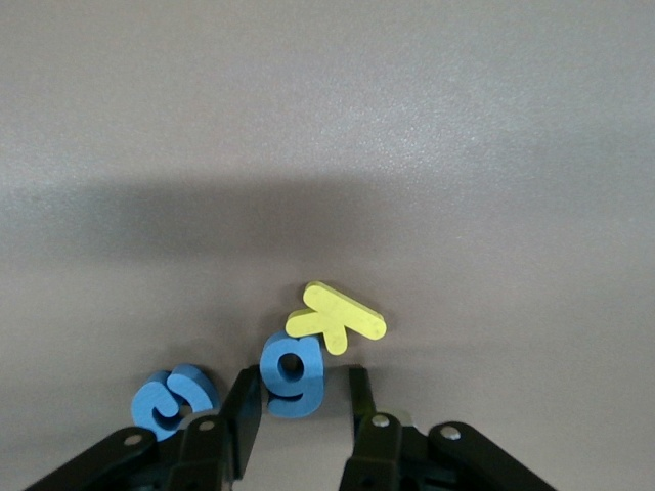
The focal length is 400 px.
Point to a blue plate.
Can't see any blue plate
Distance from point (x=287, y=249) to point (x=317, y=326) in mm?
30 mm
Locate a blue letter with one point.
(x=294, y=373)
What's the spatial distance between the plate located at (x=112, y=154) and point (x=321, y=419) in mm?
Not in view
